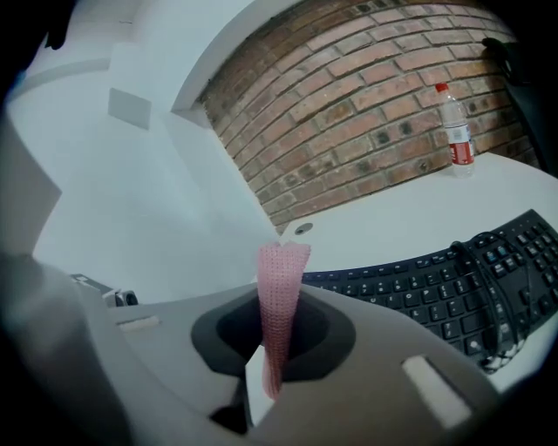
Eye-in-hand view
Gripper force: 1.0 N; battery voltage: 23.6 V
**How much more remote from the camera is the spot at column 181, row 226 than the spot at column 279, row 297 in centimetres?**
36.8 cm

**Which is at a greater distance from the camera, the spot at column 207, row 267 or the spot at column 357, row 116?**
The spot at column 207, row 267

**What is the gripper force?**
The gripper force is 1.0 N.

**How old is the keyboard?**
Can't tell from the photo

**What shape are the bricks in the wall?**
Rectangular

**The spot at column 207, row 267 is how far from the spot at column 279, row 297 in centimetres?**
46.7 cm

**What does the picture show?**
A wide-angle view past a gripper holding something pink and textured, with a black keyboard and a red-capped bottle on a white table by a brick wall.

